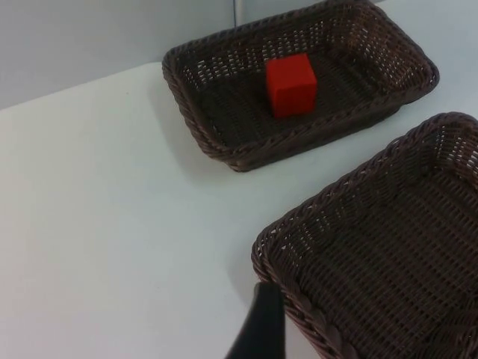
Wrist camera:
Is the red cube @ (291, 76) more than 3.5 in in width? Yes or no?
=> No
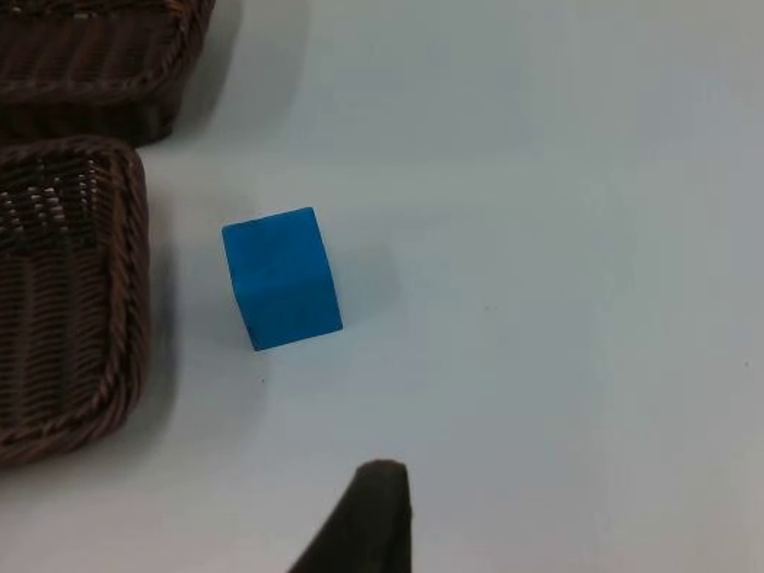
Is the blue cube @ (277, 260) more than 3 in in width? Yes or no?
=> No
